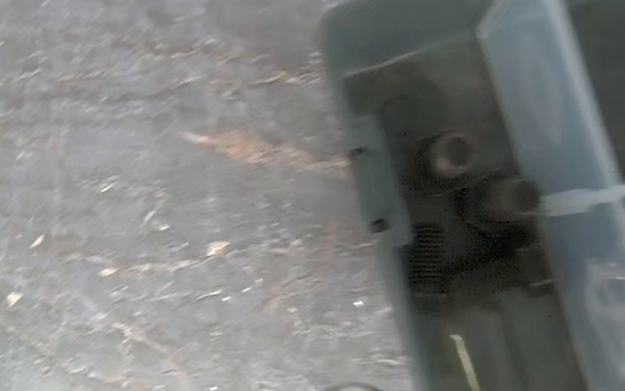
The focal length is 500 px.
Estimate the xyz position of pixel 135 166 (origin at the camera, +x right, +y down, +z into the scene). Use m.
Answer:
(-0.075, -0.011, 0.208)

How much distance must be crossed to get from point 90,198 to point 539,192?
0.172m

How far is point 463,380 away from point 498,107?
101 millimetres

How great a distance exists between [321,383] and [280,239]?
5.6 cm

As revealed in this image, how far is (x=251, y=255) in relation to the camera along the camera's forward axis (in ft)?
0.668

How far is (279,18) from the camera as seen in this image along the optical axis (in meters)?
0.213

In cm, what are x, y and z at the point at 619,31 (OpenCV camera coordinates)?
(11.9, -5.9, 20.5)

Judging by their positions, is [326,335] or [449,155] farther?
[326,335]

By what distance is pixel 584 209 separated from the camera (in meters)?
0.158

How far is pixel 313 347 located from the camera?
0.199m

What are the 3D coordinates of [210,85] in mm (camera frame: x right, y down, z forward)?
(-43, -42, 211)

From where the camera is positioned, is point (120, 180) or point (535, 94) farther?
point (120, 180)

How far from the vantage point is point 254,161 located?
20.7 centimetres

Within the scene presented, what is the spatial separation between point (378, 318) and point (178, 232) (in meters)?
0.088

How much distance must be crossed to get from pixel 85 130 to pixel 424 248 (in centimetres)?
14.6

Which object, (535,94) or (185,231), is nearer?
(535,94)

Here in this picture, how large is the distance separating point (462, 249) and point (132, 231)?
13.2 centimetres

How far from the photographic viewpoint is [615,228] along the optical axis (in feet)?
0.475

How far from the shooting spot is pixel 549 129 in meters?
0.168

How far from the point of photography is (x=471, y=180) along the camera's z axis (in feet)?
0.647

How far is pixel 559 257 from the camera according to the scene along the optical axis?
185 millimetres
